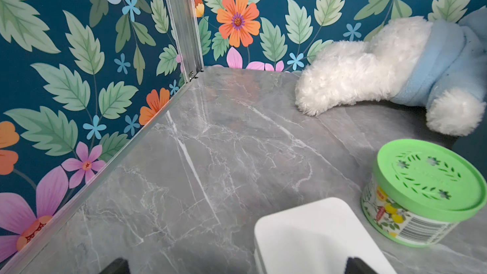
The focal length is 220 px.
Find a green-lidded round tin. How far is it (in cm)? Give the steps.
Location: (427, 191)
Edge pixels: (405, 244), (444, 147)
Size in the image = √((444 - 405)² + (244 - 147)²) = 105 px
Actual size ≈ 8.1 cm
Depth = focal length × actual size / size in the image = 220 × 8.1 / 105 = 17.0 cm
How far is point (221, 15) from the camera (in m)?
0.45
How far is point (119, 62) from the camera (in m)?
0.34
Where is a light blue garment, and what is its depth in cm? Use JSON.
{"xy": [470, 50], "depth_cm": 22.5}
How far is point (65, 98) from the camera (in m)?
0.28
